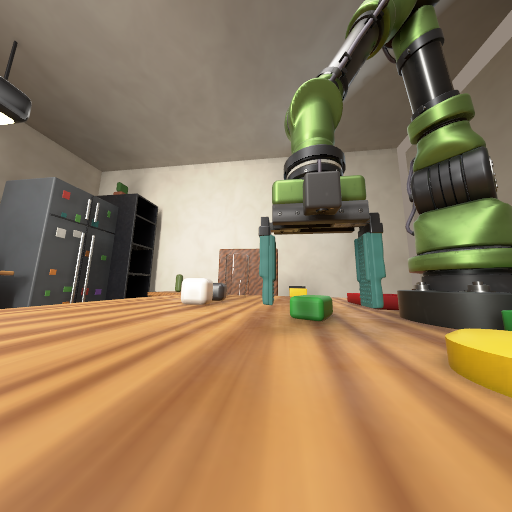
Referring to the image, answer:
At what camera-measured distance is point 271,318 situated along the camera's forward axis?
27.9 cm

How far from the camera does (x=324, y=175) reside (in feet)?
0.554

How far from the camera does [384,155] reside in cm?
303.3

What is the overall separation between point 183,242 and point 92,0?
8.458 feet

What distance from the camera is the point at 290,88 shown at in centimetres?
213.8

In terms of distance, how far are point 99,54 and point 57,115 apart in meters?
1.359

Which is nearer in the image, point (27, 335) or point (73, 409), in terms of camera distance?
point (73, 409)

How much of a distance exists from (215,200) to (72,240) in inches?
80.13

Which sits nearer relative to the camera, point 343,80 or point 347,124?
point 343,80

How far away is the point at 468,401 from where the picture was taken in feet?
0.270

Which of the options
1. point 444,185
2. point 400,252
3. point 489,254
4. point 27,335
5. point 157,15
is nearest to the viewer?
point 27,335

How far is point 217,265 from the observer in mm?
3141

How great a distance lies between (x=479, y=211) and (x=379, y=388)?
0.320 meters

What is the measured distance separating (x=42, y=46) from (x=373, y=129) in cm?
390.9

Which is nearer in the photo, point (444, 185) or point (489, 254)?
point (489, 254)

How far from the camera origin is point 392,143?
2.928m

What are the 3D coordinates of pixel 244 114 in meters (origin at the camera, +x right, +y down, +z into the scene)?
(-0.155, -1.909, 2.475)

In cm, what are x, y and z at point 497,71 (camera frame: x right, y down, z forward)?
(234.4, -179.1, 178.0)

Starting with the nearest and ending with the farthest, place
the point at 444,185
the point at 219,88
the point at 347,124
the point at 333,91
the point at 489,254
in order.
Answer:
the point at 333,91 < the point at 489,254 < the point at 444,185 < the point at 219,88 < the point at 347,124

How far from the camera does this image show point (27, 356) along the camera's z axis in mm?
123

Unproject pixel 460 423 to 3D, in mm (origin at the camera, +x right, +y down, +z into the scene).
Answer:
(77, 63, 69)

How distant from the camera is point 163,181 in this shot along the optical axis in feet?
11.698

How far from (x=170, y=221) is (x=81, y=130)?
176.3 centimetres
